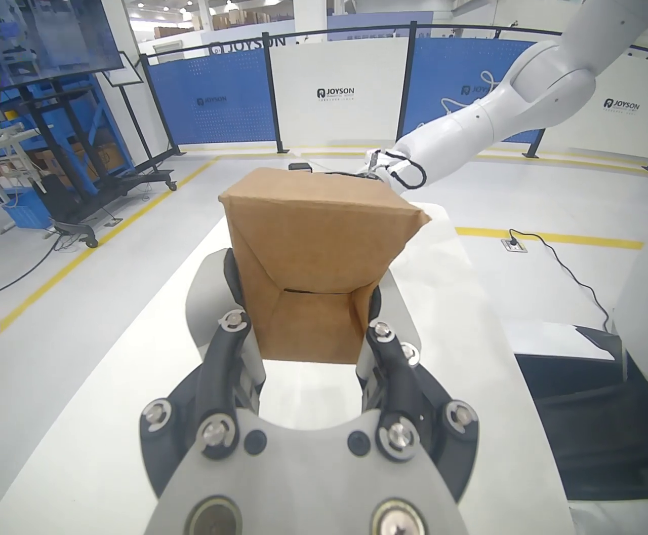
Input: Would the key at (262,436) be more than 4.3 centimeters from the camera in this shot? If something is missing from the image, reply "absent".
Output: absent
Input: Where in the image do you see a carton, and how far from the camera (in cm)? If something is missing from the image, reply "absent".
Output: (314,238), 9.4 centimeters
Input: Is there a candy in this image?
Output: No.
Input: What's the range from the camera to the spot at pixel (442,485)? Use cm.
Output: 5.0 centimeters.
